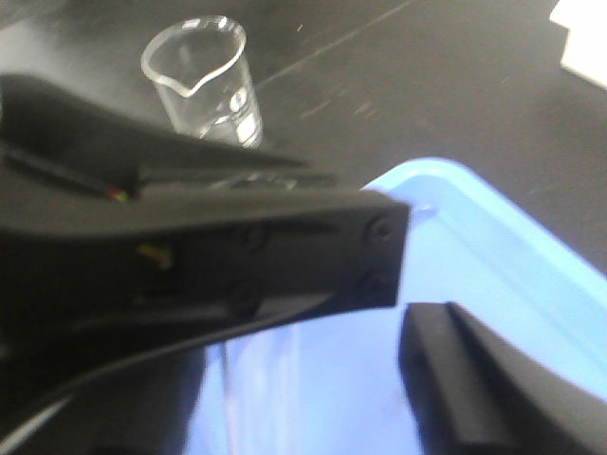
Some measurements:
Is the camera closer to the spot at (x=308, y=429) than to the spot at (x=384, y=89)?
Yes.

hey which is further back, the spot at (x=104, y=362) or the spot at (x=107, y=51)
The spot at (x=107, y=51).

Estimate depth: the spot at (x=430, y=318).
Approximately 10.5 cm.

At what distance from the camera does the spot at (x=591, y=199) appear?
Approximately 36.4 cm.

